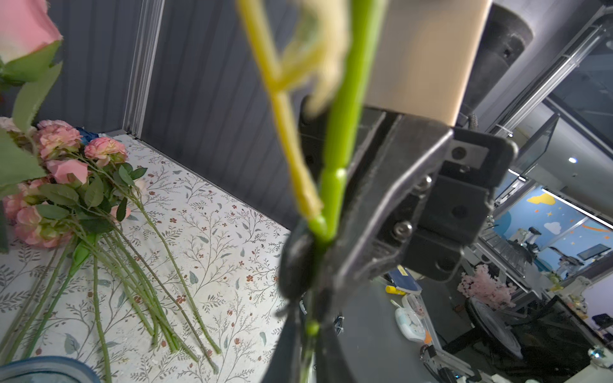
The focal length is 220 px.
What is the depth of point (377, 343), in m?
0.63
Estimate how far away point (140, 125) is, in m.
0.77
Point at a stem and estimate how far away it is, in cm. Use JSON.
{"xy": [96, 301], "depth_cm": 37.1}
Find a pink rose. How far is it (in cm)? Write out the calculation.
Position in the image: (105, 149)
Opposite edges: (102, 137), (107, 163)
Size in pixels = sqrt((107 - 102)^2 + (163 - 137)^2) = 26 px
Actual size ≈ 5.8 cm
Distance = focal length * actual size / size in pixels = 220 * 5.8 / 26 = 49.1 cm
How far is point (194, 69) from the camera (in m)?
0.67
